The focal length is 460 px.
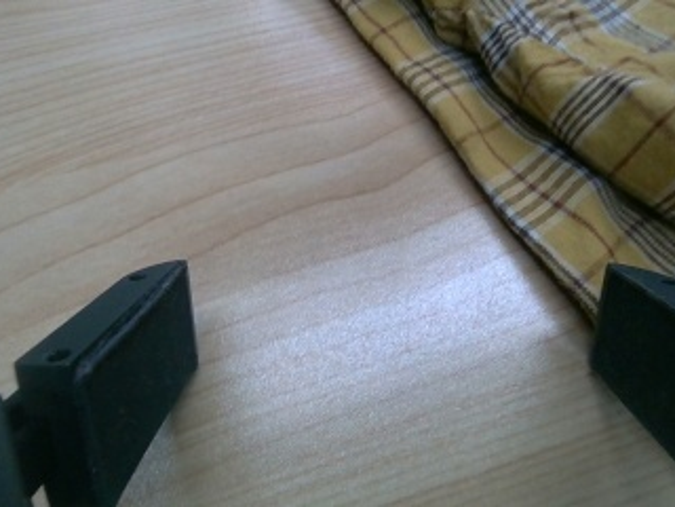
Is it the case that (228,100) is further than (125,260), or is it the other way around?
(228,100)

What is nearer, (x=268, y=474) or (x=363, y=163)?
(x=268, y=474)

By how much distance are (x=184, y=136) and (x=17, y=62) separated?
65 millimetres

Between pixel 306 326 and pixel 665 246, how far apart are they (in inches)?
3.37

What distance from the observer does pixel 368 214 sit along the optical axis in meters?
0.12

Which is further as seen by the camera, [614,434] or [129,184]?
[129,184]

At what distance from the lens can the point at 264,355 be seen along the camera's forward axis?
0.333ft

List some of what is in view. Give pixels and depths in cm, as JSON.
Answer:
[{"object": "plaid shirt", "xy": [623, 117], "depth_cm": 10.4}]

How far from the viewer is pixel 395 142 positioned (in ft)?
0.42

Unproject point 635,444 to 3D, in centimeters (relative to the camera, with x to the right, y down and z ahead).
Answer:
(6.1, 3.9, 9.1)

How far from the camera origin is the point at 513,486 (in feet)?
0.29

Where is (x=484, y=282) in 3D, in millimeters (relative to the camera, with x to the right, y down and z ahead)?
(35, 7, 108)

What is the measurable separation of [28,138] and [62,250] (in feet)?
0.13

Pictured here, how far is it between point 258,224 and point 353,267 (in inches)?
1.05

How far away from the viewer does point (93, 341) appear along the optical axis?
63 millimetres

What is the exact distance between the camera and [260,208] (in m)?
0.12

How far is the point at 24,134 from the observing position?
133mm

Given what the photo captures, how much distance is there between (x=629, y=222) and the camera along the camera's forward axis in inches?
4.23
